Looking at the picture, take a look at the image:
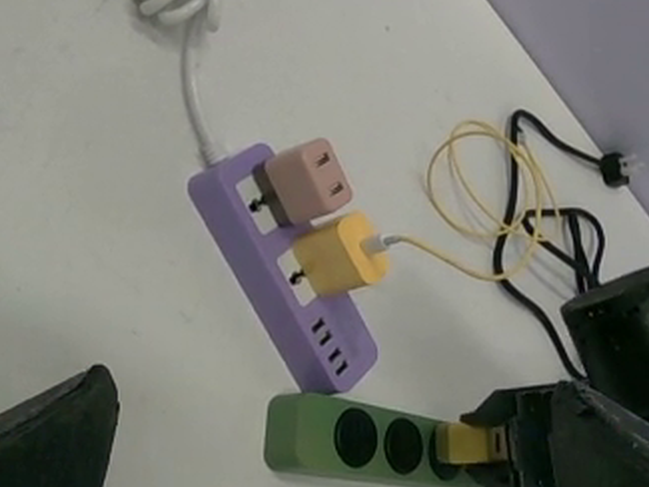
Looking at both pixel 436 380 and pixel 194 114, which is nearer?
pixel 194 114

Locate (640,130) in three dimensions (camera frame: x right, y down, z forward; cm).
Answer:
(34.3, -12.2, 84.3)

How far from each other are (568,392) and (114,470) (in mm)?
311

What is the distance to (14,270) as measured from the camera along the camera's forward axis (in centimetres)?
38.7

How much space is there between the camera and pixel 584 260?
77.8cm

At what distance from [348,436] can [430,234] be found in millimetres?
209

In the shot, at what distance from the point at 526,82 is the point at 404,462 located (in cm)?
44.0

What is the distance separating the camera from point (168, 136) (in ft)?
1.538

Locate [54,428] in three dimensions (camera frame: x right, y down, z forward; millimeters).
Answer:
(-42, 29, 121)

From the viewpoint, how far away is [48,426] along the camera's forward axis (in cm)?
11.9

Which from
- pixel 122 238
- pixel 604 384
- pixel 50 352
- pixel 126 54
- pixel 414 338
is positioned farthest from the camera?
pixel 414 338

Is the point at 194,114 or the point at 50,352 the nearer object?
the point at 50,352

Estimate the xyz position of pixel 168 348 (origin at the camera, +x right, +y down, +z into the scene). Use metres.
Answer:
(-0.086, 0.059, 0.436)

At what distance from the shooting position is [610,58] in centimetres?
78.1

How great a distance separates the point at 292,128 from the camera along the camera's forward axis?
21.30 inches

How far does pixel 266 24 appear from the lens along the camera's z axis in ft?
1.792

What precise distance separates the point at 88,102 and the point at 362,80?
0.234 meters

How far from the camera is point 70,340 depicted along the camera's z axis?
398mm

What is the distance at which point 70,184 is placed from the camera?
418 millimetres

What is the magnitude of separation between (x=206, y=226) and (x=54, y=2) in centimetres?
14.5

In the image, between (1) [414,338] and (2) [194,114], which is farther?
(1) [414,338]

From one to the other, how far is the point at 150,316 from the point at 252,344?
7.1 centimetres

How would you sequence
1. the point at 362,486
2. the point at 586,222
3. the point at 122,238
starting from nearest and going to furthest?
the point at 122,238, the point at 362,486, the point at 586,222
